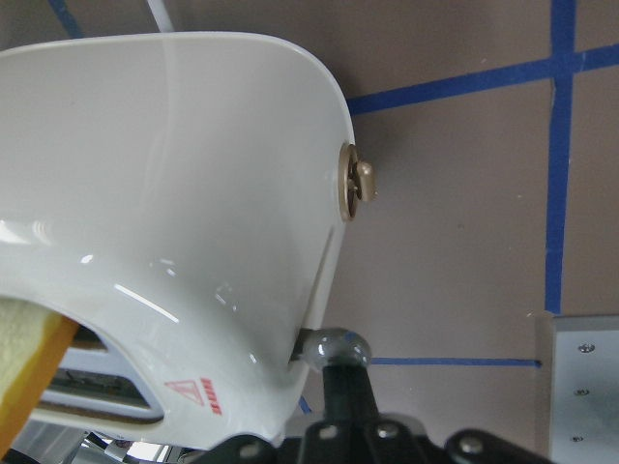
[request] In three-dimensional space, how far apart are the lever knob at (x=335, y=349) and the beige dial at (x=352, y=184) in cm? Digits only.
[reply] 9
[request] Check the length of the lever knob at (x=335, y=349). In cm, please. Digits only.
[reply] 2
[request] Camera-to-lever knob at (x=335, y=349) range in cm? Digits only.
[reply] 15
